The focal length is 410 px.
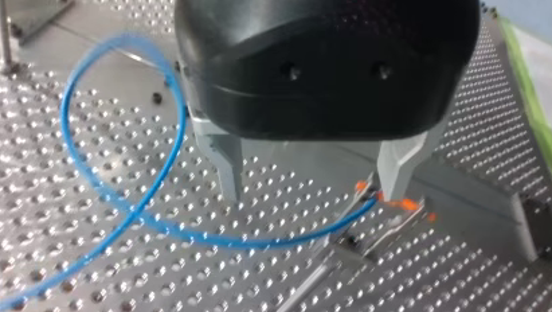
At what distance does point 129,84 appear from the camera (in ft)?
1.326

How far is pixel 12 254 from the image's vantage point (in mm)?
266

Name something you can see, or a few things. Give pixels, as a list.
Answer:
- looped blue cable [172,231]

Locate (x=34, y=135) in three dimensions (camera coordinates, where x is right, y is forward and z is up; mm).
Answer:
(-193, 330, 17)

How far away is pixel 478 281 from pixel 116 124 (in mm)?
378

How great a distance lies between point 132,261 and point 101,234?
30mm

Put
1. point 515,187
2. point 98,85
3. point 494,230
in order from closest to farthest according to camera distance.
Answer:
point 98,85
point 494,230
point 515,187

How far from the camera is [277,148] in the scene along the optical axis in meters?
0.422

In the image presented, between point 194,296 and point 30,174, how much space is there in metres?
0.152

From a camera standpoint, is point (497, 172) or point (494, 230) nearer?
point (494, 230)

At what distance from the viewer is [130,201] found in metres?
0.322

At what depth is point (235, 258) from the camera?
0.327 metres

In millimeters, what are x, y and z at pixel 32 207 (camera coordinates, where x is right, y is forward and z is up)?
(-172, 291, -37)

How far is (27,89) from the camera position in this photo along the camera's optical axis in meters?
0.356

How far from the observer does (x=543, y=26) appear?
3.538ft

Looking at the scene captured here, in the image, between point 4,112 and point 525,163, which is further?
point 525,163

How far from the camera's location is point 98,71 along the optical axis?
0.400 meters

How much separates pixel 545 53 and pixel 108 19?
980 mm
